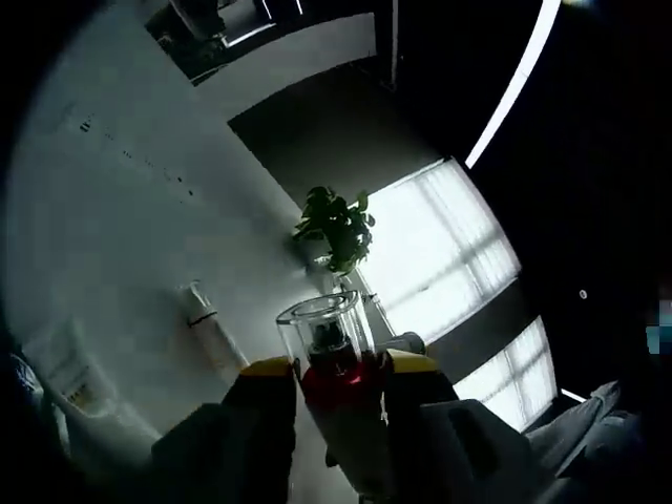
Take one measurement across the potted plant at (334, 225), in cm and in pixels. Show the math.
Physical span ≈ 30.8 cm
Opposite edges: (325, 268), (341, 198)
Span in the image = sqrt((341 - 325)^2 + (268 - 198)^2) = 72 px
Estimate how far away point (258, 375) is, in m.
0.082
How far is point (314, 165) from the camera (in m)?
2.547
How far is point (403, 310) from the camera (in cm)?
226.9
